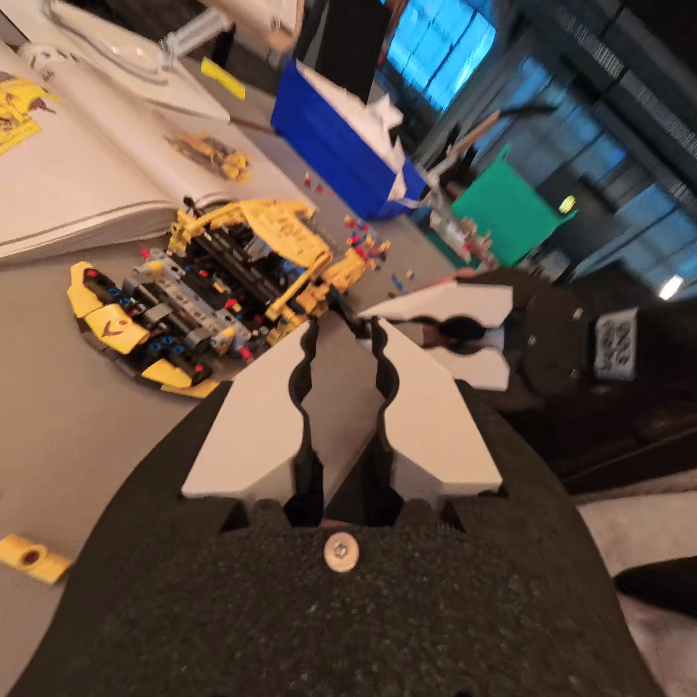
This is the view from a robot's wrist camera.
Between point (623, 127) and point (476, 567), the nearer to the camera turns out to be point (476, 567).
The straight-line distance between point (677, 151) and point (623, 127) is 0.881m.
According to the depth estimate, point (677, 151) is 4.066m from the camera.
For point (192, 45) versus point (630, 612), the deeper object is point (192, 45).
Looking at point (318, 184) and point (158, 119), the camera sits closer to point (158, 119).
